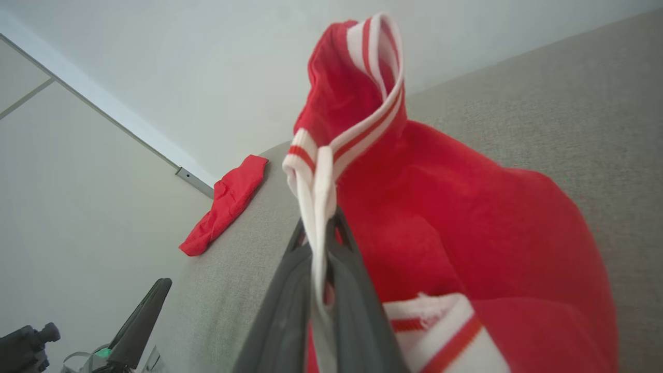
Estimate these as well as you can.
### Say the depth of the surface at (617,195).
6.2 in

